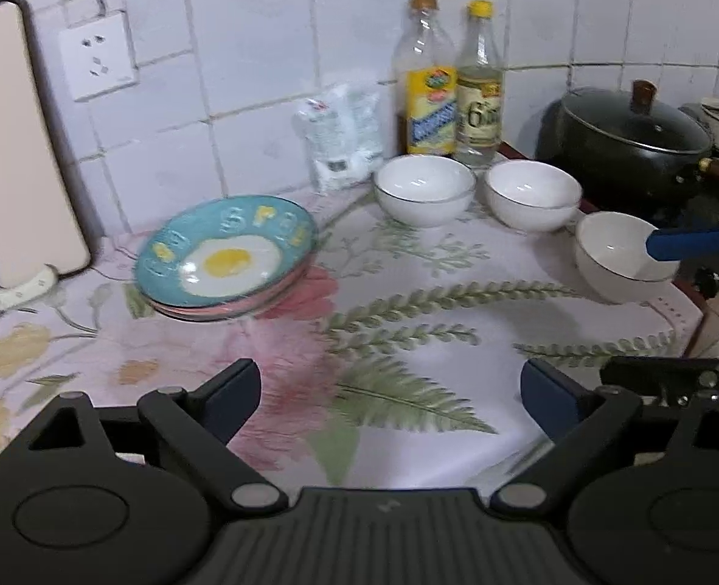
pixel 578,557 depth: 0.047 m
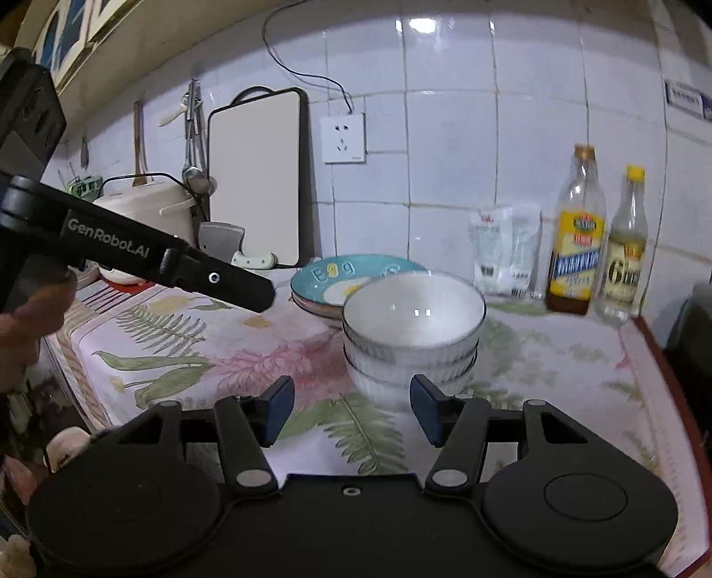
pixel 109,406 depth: 0.408 m
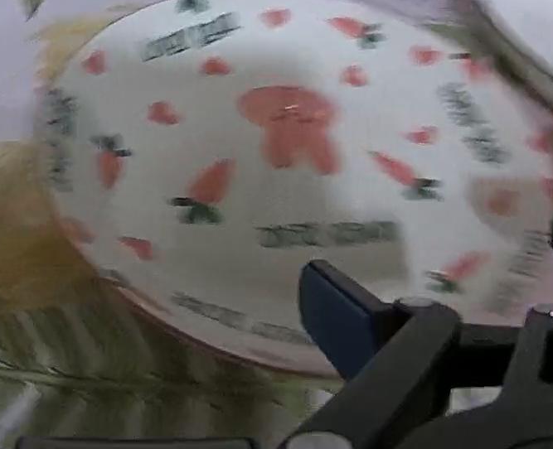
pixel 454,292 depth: 0.215 m
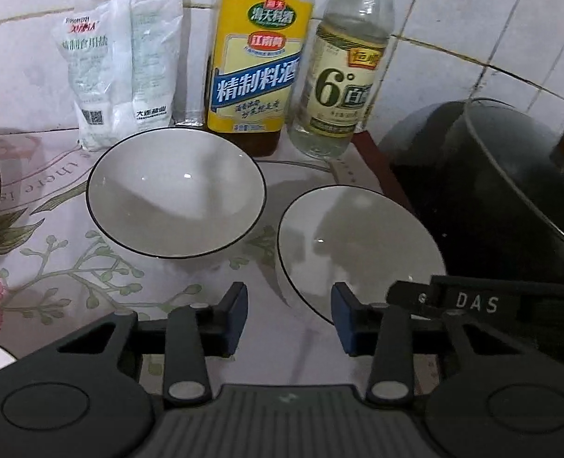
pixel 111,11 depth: 0.217 m
